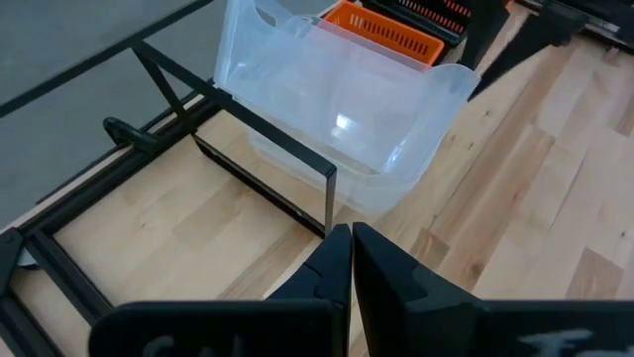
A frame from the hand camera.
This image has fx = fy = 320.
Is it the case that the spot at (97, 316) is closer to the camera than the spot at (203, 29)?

Yes

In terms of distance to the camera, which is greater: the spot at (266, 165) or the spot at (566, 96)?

The spot at (566, 96)

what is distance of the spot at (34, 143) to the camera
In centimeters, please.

Roughly 140.3 cm

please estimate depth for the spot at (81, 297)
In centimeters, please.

Roughly 31.8 cm

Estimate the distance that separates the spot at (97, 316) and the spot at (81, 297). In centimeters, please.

Roughly 2.7 cm

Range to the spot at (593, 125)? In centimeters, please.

Roughly 50.2 cm

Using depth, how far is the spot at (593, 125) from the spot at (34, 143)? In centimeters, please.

Roughly 192.3 cm

